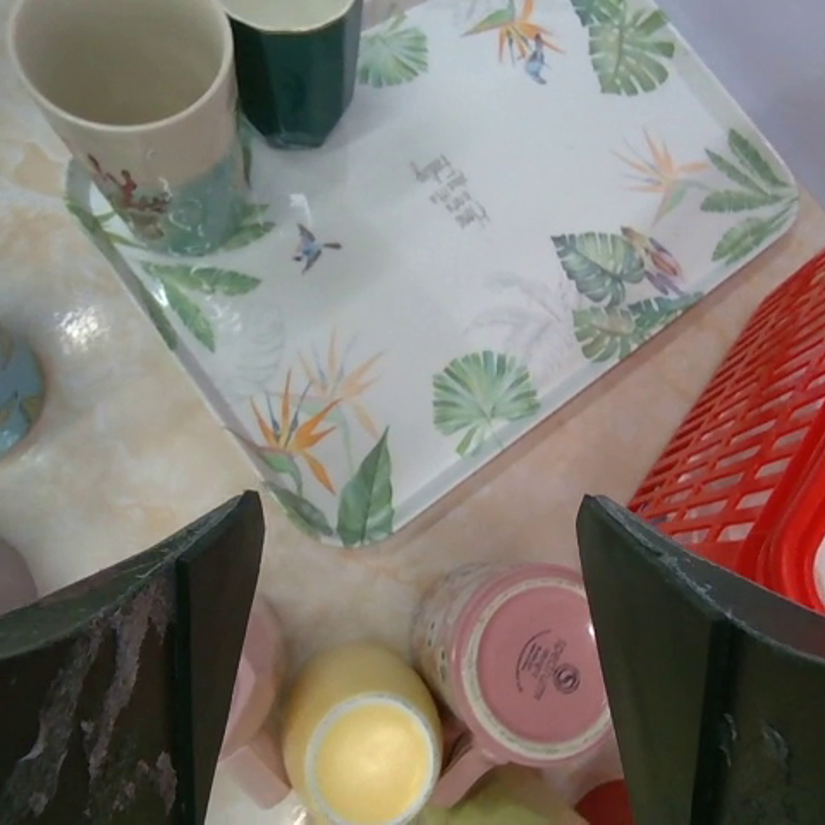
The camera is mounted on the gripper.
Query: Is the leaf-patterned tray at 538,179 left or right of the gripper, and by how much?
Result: 7.6cm to the right
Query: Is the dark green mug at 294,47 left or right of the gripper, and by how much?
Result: 6.9cm to the left
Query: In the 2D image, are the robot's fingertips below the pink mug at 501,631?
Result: no
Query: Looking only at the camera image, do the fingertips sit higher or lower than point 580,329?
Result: lower
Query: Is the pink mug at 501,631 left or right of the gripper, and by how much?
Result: 3.1cm to the right
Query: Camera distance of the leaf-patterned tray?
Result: roughly 47.3cm
